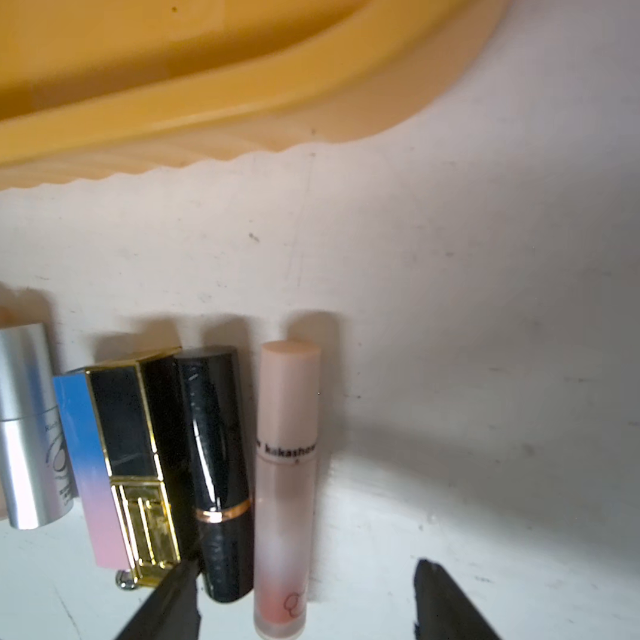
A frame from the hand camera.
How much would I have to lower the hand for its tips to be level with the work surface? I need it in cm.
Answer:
4.1 cm
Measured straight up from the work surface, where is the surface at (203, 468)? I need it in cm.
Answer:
1.8 cm
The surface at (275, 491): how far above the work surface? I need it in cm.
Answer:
1.7 cm
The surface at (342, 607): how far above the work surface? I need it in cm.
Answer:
0.0 cm
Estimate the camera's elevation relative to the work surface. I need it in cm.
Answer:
11.8 cm
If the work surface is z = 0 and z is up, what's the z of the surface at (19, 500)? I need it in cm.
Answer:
2.0 cm
